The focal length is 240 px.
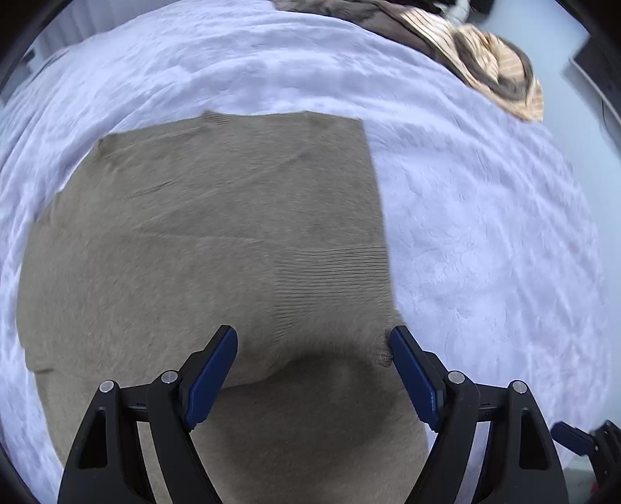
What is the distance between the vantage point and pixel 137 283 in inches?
5.78

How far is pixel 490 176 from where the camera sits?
0.678 feet

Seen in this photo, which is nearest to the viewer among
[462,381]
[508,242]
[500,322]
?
[462,381]

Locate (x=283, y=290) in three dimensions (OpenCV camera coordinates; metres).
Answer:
(-0.019, 0.018, 0.158)

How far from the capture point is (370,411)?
0.460 feet

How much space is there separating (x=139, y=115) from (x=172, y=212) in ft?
0.480

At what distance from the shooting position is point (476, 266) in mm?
185

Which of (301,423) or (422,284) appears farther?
(422,284)

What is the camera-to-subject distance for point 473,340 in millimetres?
166

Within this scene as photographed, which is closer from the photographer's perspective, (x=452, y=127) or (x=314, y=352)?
(x=314, y=352)

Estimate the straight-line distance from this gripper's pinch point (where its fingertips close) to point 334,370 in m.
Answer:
0.042

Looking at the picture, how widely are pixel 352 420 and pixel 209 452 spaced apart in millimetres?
107

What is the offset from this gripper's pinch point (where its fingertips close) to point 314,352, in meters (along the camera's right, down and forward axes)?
(0.002, 0.022, 0.017)

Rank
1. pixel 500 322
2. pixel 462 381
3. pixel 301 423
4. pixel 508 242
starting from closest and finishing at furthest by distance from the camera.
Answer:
1. pixel 462 381
2. pixel 301 423
3. pixel 500 322
4. pixel 508 242

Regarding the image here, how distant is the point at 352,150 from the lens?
0.187 m

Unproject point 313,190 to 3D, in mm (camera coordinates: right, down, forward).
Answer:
(1, -57, 178)

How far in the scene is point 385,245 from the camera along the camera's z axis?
6.59 inches

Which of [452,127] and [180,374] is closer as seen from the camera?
[180,374]

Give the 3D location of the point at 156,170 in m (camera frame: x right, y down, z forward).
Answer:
(-0.139, -0.084, 0.169)

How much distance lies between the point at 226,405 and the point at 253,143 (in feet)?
0.675

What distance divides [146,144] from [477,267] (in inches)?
13.37

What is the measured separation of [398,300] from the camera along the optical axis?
168 millimetres

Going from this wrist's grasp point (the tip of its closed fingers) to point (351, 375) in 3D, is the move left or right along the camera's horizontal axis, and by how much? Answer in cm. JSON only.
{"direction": "right", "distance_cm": 2.6}

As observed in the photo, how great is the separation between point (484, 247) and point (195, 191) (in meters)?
0.267

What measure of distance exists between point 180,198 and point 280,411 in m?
0.175

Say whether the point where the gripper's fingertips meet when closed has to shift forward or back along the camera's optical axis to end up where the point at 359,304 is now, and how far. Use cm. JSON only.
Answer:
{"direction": "forward", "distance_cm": 2.3}

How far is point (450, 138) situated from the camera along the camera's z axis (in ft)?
0.663
